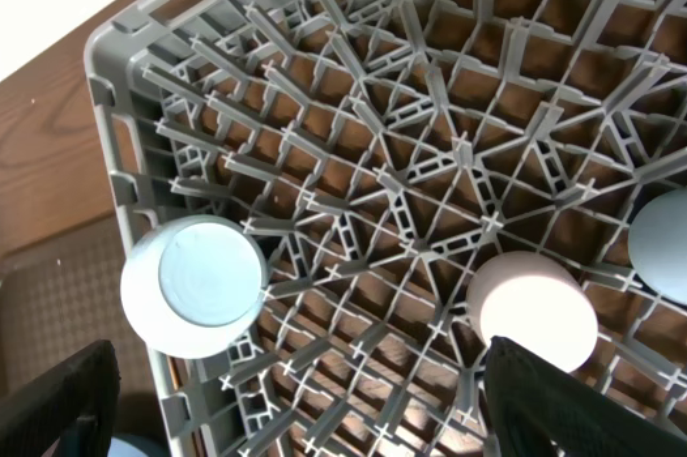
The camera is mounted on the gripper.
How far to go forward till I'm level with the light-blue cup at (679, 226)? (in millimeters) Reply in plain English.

Still 137 mm.

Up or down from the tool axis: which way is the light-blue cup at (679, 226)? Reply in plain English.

Go down.

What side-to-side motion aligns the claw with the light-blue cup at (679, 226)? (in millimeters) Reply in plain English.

Estimate: 203 mm right.

